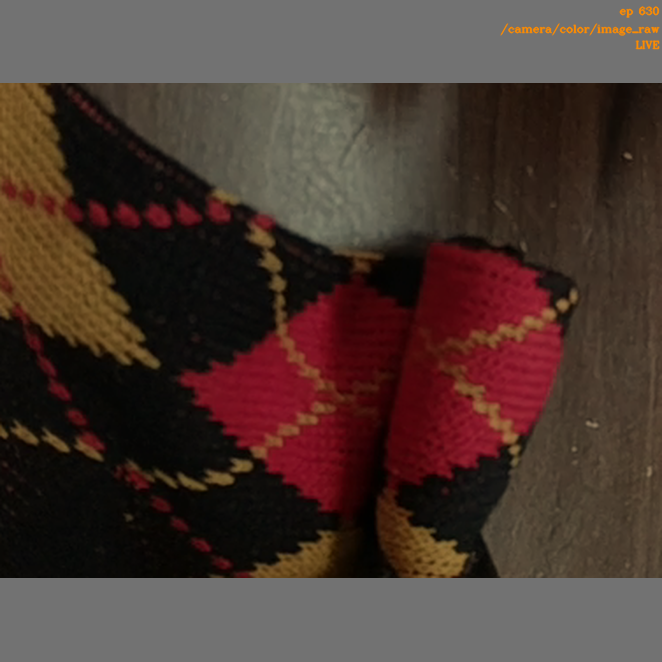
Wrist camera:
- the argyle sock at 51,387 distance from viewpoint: 2.4in.
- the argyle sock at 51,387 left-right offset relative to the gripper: Left 1.8in.
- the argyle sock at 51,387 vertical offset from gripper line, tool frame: Up 1.8in.
